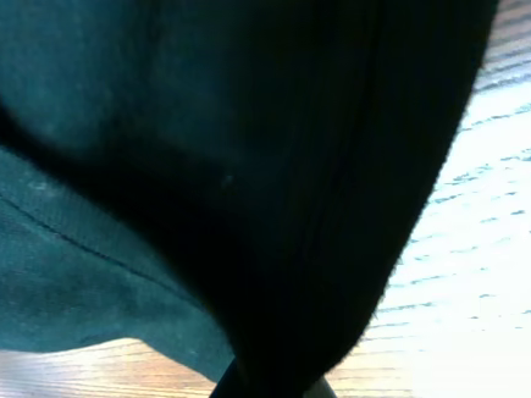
the black cloth at (166, 158) horizontal side vs hand: left
TCP to the black cloth at (166, 158) along tool axis (cm): 5.3
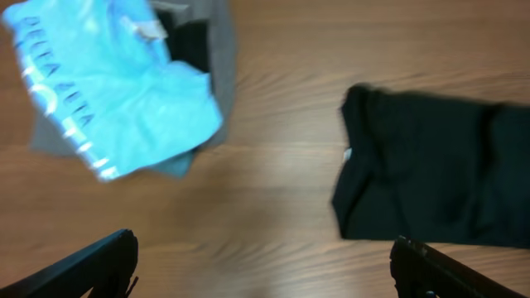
the black cloth at (433, 185) horizontal side vs hand: right
TCP to the black cloth at (433, 185) along tool axis (cm): 29.6
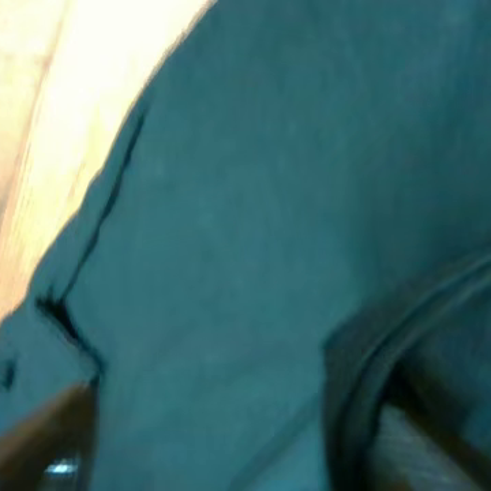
the dark cloth at (374, 149) horizontal side vs hand: right
TCP to the dark cloth at (374, 149) along tool axis (cm): 11.2
